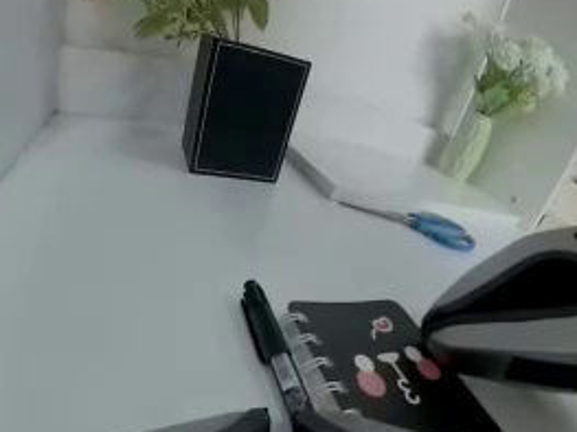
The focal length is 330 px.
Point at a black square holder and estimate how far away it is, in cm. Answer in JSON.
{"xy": [244, 101], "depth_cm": 26.6}
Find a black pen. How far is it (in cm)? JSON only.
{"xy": [268, 338], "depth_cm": 14.0}
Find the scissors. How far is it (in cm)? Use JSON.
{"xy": [448, 233], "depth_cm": 32.2}
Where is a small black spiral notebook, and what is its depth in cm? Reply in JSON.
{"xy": [360, 358], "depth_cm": 14.6}
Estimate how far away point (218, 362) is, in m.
0.137
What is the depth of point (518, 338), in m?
0.122
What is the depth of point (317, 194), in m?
0.331
